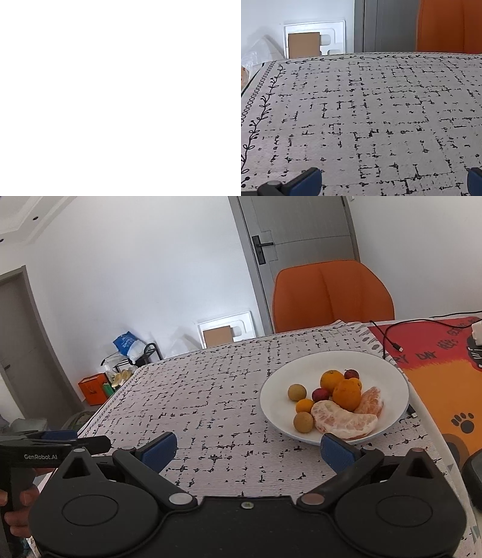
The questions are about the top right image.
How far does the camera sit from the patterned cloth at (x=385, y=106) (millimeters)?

374 mm.

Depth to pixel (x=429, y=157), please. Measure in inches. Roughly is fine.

11 in.

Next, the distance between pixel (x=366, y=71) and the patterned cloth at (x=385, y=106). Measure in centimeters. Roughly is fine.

14 cm.

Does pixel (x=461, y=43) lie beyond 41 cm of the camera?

Yes.

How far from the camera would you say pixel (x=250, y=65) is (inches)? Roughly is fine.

61 in.

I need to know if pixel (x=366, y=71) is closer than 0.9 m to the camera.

Yes.

